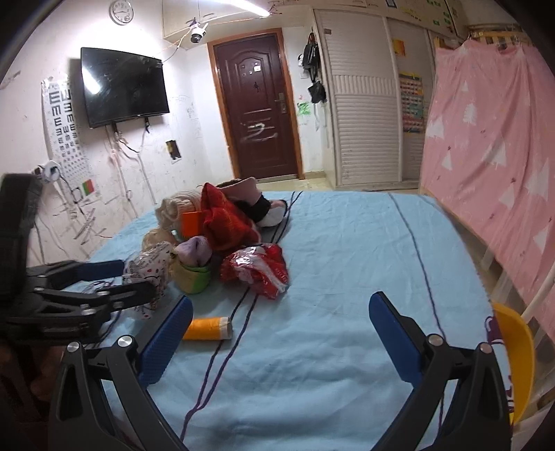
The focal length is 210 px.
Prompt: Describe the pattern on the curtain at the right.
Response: The curtain has white triangle-like shapes scattered over it.

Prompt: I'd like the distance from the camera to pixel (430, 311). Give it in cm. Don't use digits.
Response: Fourteen centimetres.

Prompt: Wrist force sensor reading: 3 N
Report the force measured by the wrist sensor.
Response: The wrist force sensor reads 3 N.

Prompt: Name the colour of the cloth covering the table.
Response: The cloth on the table is light blue.

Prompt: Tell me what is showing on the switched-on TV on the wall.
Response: Nothing; the TV screen is dark.

